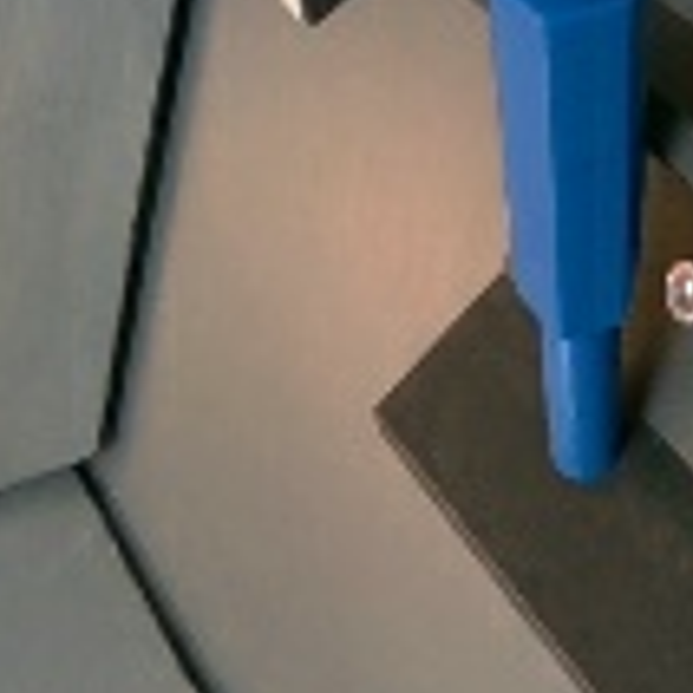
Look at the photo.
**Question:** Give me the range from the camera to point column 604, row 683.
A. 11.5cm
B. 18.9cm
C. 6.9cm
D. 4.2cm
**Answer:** B. 18.9cm

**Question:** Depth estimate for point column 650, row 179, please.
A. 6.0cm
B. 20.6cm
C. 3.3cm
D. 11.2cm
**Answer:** B. 20.6cm

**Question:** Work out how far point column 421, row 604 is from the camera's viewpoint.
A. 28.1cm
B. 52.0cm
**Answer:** A. 28.1cm

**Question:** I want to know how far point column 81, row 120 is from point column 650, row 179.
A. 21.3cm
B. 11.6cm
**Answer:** A. 21.3cm

